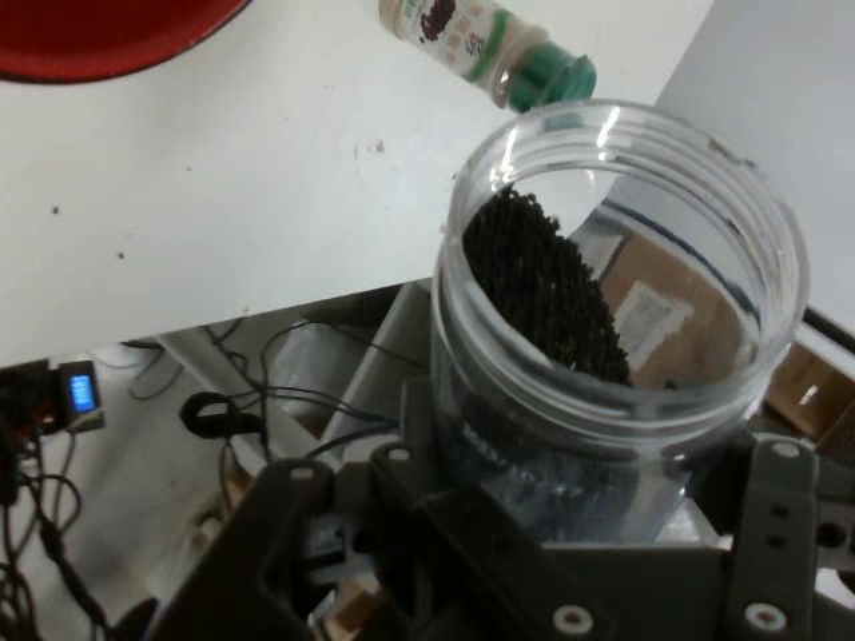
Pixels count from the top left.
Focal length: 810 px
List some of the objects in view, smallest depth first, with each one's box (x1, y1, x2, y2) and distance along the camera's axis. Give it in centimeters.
- red bowl: [0, 0, 251, 83]; 20.1 cm
- spice bottle: [379, 0, 596, 112]; 34.7 cm
- blue digital display: [69, 375, 96, 413]; 74.6 cm
- cardboard box: [767, 345, 855, 441]; 193.8 cm

